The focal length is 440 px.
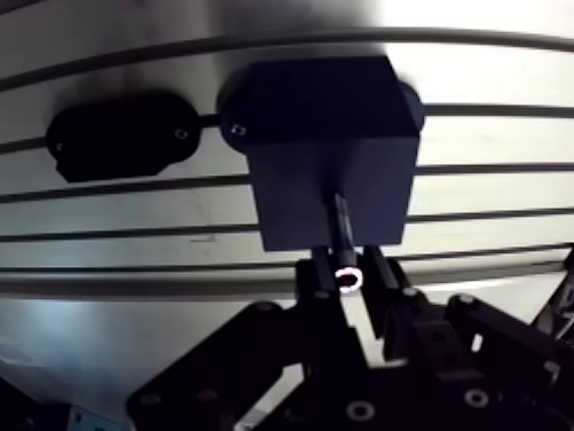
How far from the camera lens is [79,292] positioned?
1.285 feet

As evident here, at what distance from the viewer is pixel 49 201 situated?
0.304 meters

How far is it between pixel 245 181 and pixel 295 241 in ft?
0.278

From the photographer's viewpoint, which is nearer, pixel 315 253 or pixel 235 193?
pixel 315 253

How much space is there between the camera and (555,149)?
26.8 centimetres

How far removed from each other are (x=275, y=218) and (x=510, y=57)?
16.3cm

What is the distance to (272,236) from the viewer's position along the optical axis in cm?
22.4

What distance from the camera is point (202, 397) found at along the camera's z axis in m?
0.094

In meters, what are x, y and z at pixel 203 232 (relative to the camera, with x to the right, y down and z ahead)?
(-0.064, 0.013, 0.336)

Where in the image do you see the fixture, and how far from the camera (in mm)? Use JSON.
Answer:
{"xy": [123, 135], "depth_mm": 243}

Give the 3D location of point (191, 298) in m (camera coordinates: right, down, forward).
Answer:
(-0.085, 0.075, 0.385)

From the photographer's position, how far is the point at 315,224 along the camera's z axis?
218 mm

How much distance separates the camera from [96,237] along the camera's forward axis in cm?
34.1

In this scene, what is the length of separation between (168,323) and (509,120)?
35.5 centimetres

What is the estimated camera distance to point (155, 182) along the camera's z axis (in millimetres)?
298

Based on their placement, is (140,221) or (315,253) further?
(140,221)

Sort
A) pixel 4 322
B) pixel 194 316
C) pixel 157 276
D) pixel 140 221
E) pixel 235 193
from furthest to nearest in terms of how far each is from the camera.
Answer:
pixel 4 322 > pixel 194 316 > pixel 157 276 > pixel 140 221 > pixel 235 193

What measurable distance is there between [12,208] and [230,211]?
18.5 cm
